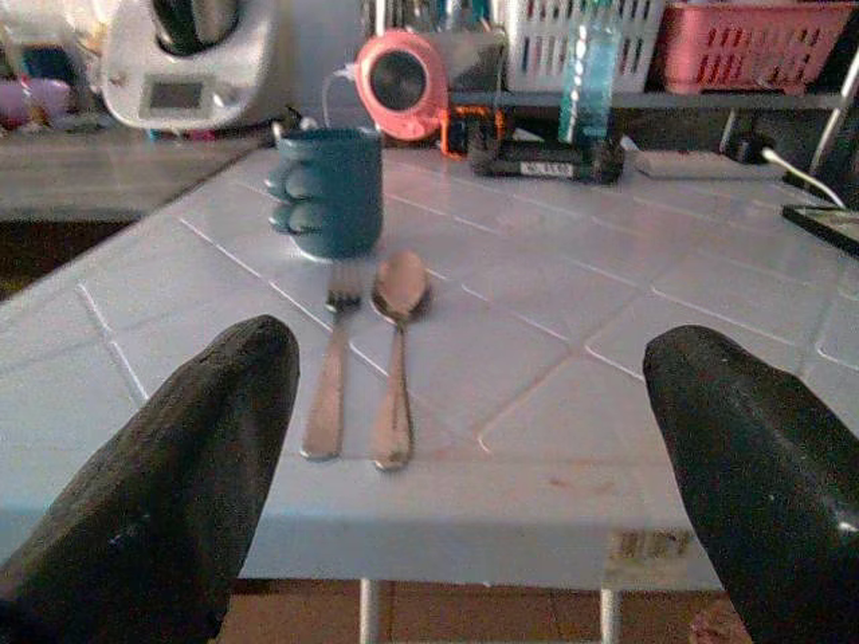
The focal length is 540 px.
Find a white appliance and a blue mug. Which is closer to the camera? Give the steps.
White appliance: at (231, 83), depth ≈ 88.3 cm
Blue mug: at (326, 180), depth ≈ 37.7 cm
Depths: 37.7 < 88.3
Closer to the camera: blue mug
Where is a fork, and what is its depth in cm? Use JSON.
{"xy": [324, 435], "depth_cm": 23.6}
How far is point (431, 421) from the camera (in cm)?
25.0
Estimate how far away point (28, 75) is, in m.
1.107
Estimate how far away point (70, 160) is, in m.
0.757
